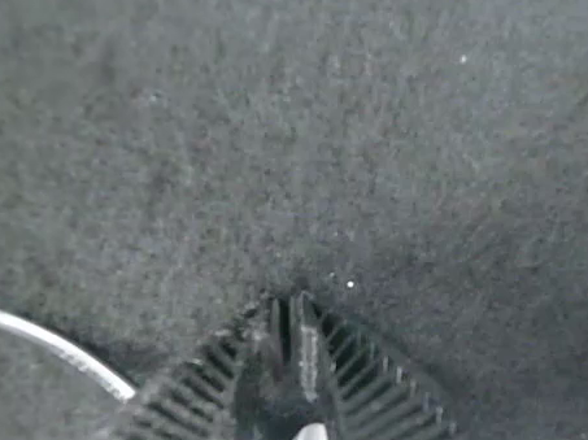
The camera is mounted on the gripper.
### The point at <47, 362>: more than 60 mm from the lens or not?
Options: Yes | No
Yes

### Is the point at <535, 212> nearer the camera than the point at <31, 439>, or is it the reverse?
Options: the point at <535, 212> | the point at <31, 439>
the point at <535, 212>

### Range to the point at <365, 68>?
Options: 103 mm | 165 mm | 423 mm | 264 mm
103 mm

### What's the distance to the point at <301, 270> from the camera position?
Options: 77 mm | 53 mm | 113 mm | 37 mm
113 mm

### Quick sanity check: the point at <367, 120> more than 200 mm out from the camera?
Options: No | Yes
No

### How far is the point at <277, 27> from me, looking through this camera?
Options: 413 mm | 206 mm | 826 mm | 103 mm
103 mm

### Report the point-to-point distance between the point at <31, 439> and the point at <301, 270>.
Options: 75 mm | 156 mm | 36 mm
75 mm

